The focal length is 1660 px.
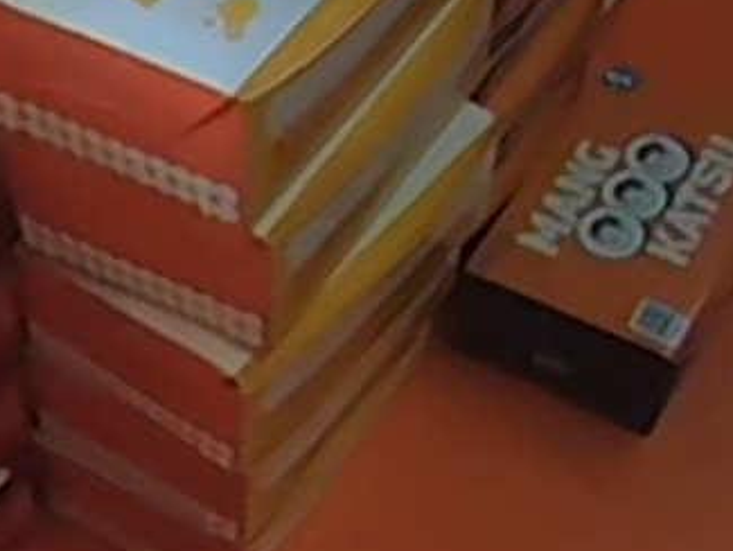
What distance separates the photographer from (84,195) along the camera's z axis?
22.81 inches

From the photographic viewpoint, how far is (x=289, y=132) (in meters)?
0.52

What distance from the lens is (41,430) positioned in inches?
28.61

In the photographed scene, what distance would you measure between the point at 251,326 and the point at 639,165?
31.7cm

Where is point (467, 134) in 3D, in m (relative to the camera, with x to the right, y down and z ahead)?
(0.043, -0.059, 0.696)

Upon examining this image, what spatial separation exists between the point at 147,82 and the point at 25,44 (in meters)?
0.05

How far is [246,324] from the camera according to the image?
1.927ft

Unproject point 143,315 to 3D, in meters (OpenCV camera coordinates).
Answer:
(-0.082, 0.015, 0.612)

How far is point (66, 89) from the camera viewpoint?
54.4 centimetres

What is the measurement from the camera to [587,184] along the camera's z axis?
2.727 feet

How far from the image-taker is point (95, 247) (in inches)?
23.75

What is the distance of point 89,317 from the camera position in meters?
0.63

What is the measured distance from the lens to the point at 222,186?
1.758ft

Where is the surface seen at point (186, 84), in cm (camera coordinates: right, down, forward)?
(-5.5, -5.8, 51.1)

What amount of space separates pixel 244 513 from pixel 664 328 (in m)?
0.23

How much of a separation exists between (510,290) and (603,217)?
0.07 m

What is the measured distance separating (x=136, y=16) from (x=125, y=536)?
11.85 inches

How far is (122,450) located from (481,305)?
205mm
